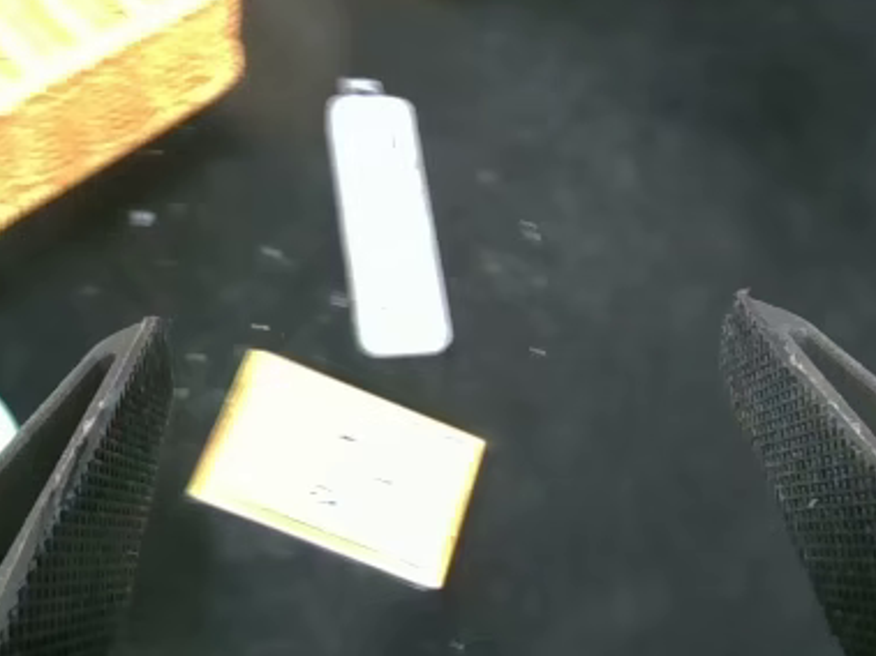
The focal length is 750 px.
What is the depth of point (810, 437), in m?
0.096
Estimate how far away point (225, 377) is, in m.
0.302
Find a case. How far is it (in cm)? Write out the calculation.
Location: (387, 222)
Edge pixels: (338, 224), (431, 210)
Size in pixels = √((431 − 338)² + (224 − 210)²) = 94 px
Physical size ≈ 4.4 cm
Distance = focal length × physical size / size in pixels = 750 × 4.4 / 94 = 35.1 cm
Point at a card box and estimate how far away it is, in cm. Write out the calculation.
Location: (338, 495)
Edge pixels: (217, 420), (463, 515)
Size in pixels = √((463 − 217)² + (515 − 420)²) = 264 px
Physical size ≈ 10.0 cm
Distance = focal length × physical size / size in pixels = 750 × 10.0 / 264 = 28.4 cm
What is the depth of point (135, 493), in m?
0.103
